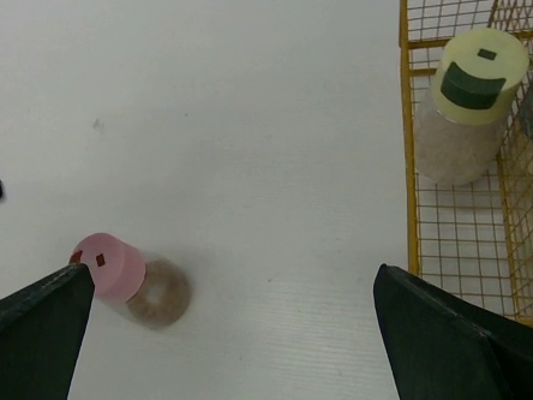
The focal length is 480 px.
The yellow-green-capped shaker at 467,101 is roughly 4.8 centimetres across.
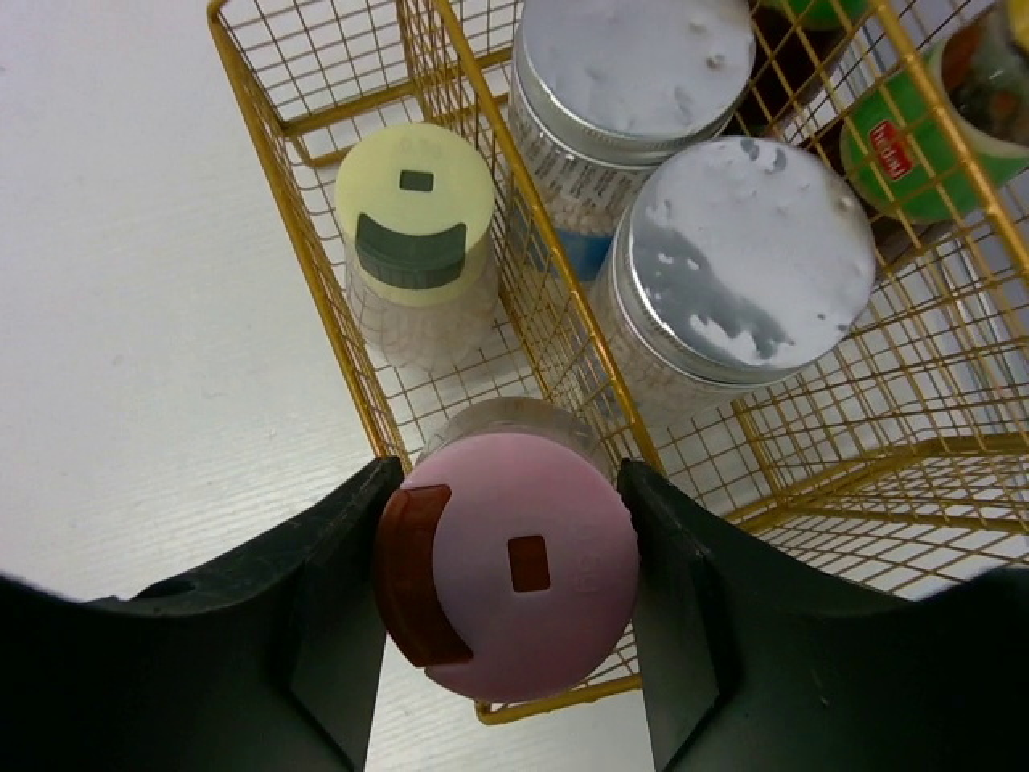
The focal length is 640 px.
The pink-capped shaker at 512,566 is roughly 4.4 centimetres across.
